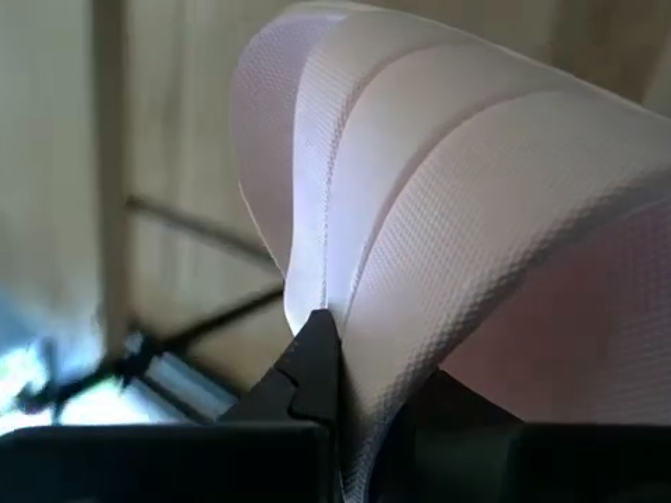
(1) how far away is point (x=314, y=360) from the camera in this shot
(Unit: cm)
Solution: Maybe 7.7 centimetres.
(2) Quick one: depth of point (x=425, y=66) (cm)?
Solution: 10.0 centimetres, roughly.
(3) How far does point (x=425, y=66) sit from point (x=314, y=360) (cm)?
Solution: ~6.7 centimetres
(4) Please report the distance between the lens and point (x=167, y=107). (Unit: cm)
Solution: It's 32.2 centimetres away.
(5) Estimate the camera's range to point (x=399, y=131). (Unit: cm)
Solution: Point (x=399, y=131) sits about 9.2 centimetres away.
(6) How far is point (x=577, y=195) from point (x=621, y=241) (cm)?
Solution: They're about 4.6 centimetres apart.
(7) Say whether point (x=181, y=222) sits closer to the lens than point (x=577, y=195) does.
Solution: No.
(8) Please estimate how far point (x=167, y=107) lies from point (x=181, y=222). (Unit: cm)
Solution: Approximately 8.5 centimetres.
